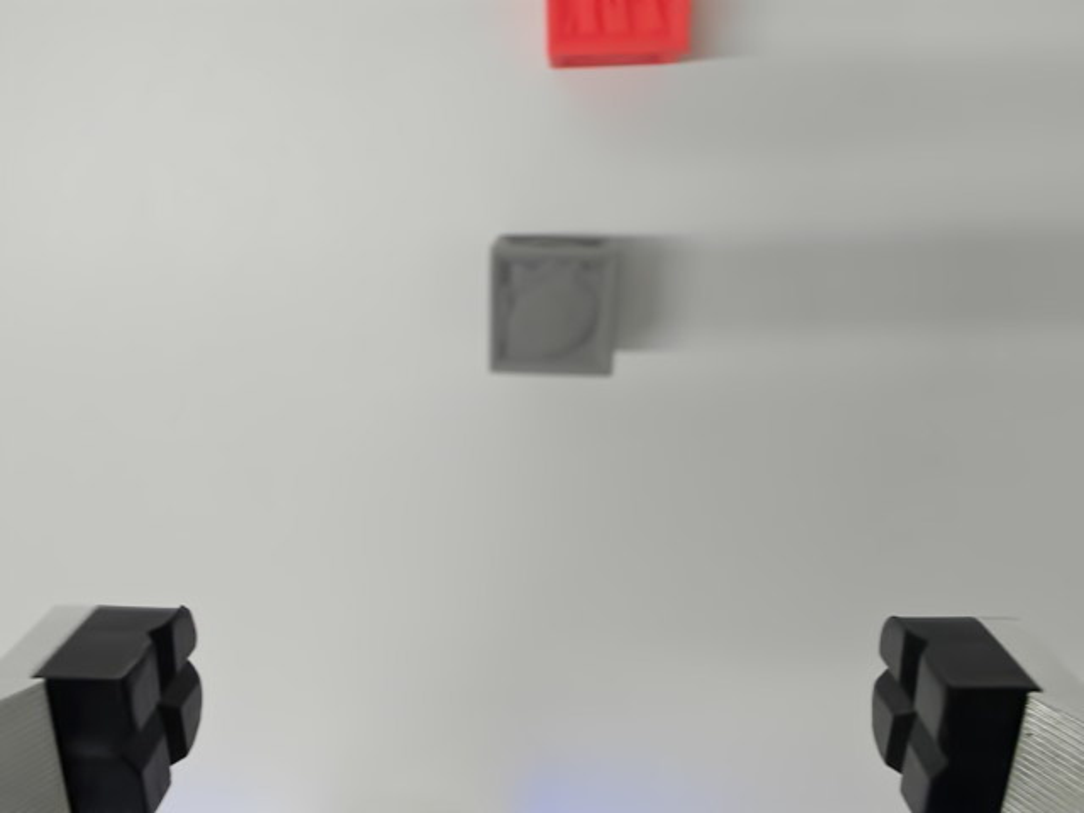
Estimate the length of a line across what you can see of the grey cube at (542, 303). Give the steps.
Actual span ≈ 5.2 cm
Opposite edges: (492, 302), (615, 306)
Apparent span = √((615 − 492)² + (306 − 302)²) = 123 px
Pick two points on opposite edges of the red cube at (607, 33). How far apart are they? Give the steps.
Actual span ≈ 5.5 cm
Opposite edges: (549, 33), (688, 33)
Apparent span = 688 − 549 = 139 px
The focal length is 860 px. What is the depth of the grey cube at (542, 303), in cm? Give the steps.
Depth = focal length × actual span / apparent span = 860 × 5.2 / 123 = 36.4 cm
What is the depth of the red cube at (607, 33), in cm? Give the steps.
Depth = focal length × actual span / apparent span = 860 × 5.5 / 139 = 34.0 cm
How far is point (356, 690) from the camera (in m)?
0.470
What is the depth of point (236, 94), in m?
0.384
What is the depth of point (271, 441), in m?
0.430
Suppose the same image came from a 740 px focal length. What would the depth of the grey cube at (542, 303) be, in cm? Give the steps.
Depth = focal length × actual span / apparent span = 740 × 5.2 / 123 = 31.3 cm
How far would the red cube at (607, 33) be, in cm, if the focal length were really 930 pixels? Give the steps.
Depth = focal length × actual span / apparent span = 930 × 5.5 / 139 = 36.8 cm
